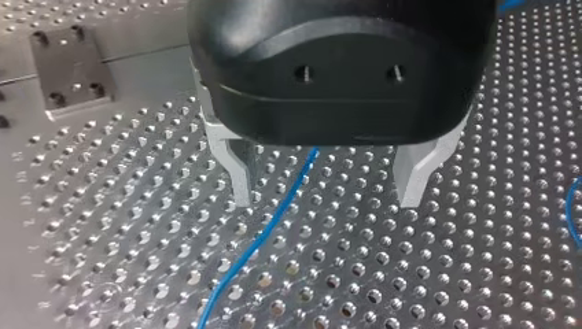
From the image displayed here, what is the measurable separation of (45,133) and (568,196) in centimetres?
41.1

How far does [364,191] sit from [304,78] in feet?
0.794

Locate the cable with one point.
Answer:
(273, 222)

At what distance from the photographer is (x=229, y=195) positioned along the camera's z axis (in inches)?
11.93

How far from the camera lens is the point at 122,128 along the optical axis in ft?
1.075

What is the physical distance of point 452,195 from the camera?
327mm

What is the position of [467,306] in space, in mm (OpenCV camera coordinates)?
(112, 84, 273)

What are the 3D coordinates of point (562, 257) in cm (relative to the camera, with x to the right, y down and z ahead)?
(19.4, 5.8, 30.4)

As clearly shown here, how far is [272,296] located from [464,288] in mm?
129

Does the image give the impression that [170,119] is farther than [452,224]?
Yes

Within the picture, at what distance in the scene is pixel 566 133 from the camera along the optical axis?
1.244ft

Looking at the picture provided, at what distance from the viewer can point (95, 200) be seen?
0.289 m

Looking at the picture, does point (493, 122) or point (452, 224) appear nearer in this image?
point (452, 224)

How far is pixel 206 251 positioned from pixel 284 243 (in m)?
0.053

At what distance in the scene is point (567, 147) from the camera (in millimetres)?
369

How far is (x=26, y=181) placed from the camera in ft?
0.957

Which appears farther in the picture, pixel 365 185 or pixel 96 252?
pixel 365 185

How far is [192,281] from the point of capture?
263 millimetres
